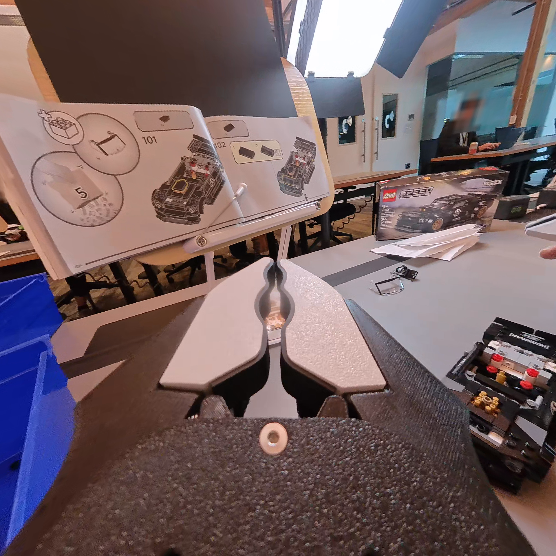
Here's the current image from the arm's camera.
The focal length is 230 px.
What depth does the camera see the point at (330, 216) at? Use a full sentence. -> The point at (330, 216) is at a depth of 235.4 cm.
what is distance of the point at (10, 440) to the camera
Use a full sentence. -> The point at (10, 440) lies at roughly 22.6 cm from the camera.
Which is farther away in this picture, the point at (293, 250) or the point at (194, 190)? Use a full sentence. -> Between the point at (293, 250) and the point at (194, 190), the greater distance from the camera belongs to the point at (293, 250).
